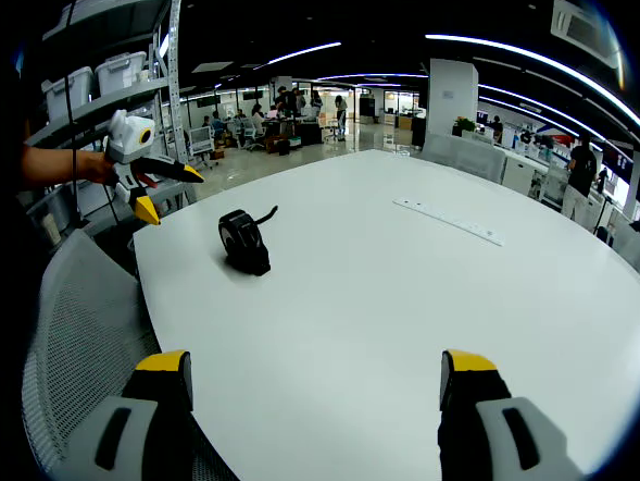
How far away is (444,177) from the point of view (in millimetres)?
765

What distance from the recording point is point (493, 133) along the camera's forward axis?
3.728 meters

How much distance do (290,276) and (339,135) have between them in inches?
217.56

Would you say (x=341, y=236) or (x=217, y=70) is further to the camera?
(x=217, y=70)

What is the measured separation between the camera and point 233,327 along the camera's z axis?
0.857 feet

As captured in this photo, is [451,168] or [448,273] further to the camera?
[451,168]

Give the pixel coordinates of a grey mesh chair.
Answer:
[74, 336]

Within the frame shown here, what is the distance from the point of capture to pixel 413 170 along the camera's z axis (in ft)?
2.718

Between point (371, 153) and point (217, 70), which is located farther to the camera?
point (217, 70)

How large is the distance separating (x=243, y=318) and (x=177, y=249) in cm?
25.2

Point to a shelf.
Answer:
(108,103)

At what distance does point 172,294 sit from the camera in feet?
1.002

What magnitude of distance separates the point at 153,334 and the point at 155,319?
1.13 inches

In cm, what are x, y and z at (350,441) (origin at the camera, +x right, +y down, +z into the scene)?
(2.8, 17.9, 14.6)

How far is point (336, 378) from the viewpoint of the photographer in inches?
8.09

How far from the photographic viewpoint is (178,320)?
264 millimetres

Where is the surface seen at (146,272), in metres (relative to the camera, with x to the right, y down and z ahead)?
(-0.337, 0.060, 0.350)

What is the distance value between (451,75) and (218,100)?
591.3 centimetres

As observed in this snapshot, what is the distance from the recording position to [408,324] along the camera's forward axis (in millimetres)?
257
